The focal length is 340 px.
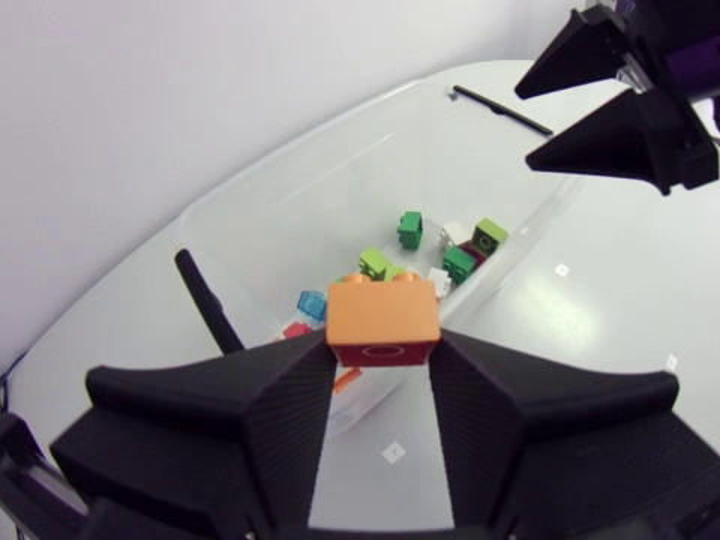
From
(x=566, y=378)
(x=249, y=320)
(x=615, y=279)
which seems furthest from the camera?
(x=615, y=279)

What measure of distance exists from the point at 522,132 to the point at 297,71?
39.0cm

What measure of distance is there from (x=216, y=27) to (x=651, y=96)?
1.586 feet

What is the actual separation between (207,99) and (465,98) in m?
0.362

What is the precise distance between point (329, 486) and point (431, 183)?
344 millimetres

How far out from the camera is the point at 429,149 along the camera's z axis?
347mm

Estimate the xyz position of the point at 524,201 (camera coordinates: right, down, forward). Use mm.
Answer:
(155, -63, 291)

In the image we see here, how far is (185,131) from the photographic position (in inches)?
16.62

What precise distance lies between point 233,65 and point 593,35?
0.450 metres

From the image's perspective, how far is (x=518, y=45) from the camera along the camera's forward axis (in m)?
0.769

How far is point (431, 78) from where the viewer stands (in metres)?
0.638

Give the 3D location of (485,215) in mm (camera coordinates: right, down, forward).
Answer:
(135, -58, 346)

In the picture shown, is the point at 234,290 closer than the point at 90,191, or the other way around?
the point at 234,290

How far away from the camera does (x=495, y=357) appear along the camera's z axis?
0.222 feet

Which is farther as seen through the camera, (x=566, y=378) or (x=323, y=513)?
(x=323, y=513)

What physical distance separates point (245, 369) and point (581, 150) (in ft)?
0.552

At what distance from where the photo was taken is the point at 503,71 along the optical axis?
2.105 feet

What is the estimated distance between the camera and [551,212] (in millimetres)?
194

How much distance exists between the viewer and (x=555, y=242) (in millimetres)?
381

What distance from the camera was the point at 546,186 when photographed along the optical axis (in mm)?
257

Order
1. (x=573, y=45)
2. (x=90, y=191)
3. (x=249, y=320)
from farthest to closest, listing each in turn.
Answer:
(x=90, y=191) > (x=249, y=320) > (x=573, y=45)

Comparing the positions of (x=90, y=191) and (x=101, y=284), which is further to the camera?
(x=101, y=284)

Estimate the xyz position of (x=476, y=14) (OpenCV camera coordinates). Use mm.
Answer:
(267, -600, 600)
